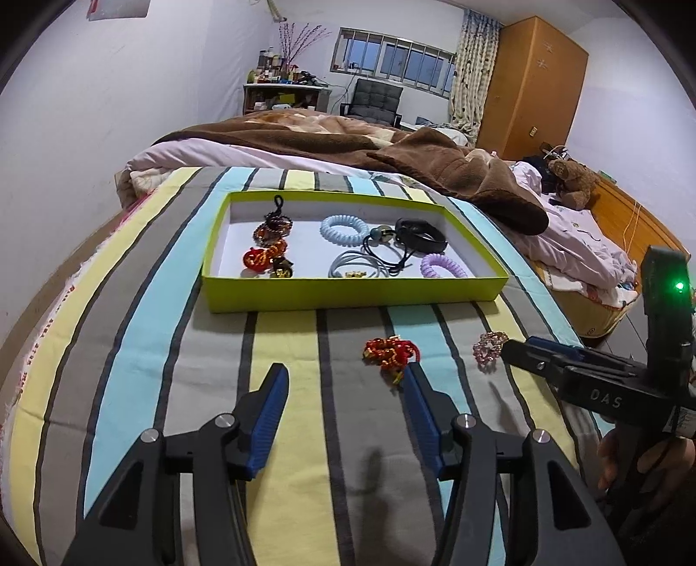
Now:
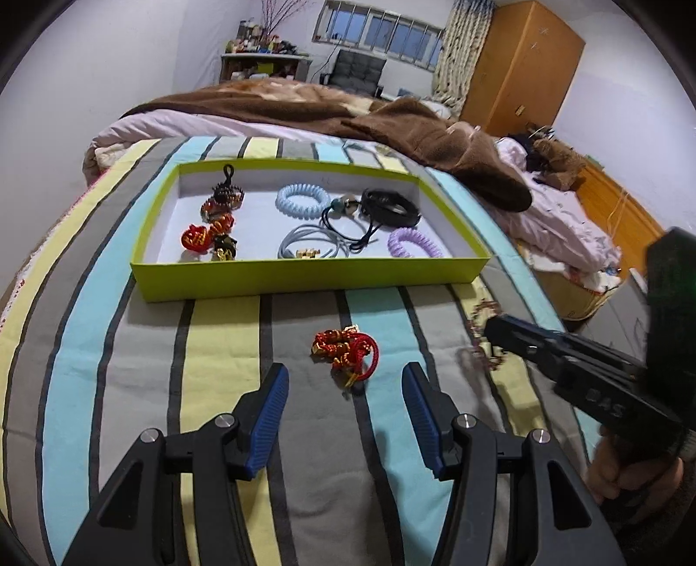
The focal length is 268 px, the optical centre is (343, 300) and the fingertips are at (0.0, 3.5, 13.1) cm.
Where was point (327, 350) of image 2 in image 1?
[377, 354]
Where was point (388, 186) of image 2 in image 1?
[417, 216]
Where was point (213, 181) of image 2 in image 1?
[263, 210]
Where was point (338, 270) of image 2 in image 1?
[381, 289]
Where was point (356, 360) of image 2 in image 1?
[402, 361]
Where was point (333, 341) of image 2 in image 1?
[381, 347]
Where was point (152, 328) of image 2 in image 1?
[218, 335]
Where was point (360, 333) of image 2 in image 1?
[404, 340]
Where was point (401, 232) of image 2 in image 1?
[431, 257]
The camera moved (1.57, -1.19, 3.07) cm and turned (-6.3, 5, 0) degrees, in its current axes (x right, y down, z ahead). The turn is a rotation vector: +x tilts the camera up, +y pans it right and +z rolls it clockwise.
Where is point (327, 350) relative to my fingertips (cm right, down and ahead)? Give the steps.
Match in image 1: (377, 354)
Lens distortion: small
With the camera's turn undone = (377, 354) rotated by (6.3, -5, 0) degrees = (353, 324)
Disparity in x = 353 - 327 = 26 px
Pixels from centre = 353 - 343 = 10 px
Depth = (focal length * move right - pixels from centre * move ahead) / disparity = (268 * 1.57 - 10 * 3.07) / 26 = (420.76 - 30.7) / 26 = 390.06 / 26 = 15.0 cm
Right of the camera = (x - centre x) * depth / focal length = (327 - 343) * 15.0 / 268 = -0.9 cm
Down from the camera = (y - centre y) * depth / focal length = (350 - 300) * 15.0 / 268 = 2.8 cm
Offset = (right, down, depth) - fingertips = (-0.9, 2.8, 15.0) - (0.0, 3.5, 13.1) = (-0.9, -0.7, 1.9) cm
Would the fingertips close on that exact spot? no
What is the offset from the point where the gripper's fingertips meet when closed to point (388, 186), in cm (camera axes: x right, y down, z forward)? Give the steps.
Match in image 1: (417, 216)
Lens distortion: small
With the camera's turn undone = (417, 216) rotated by (6.3, -5, 0) degrees = (395, 184)
Disparity in x = 395 - 388 = 7 px, too small to triangulate
Depth ~ 29.6 cm
Right of the camera ~ 5.3 cm
Down from the camera ~ -13.6 cm
Offset = (right, down, depth) - fingertips = (5.3, -13.6, 29.6) - (0.0, 3.5, 13.1) = (5.3, -17.1, 16.5) cm
Would the fingertips close on that exact spot? no
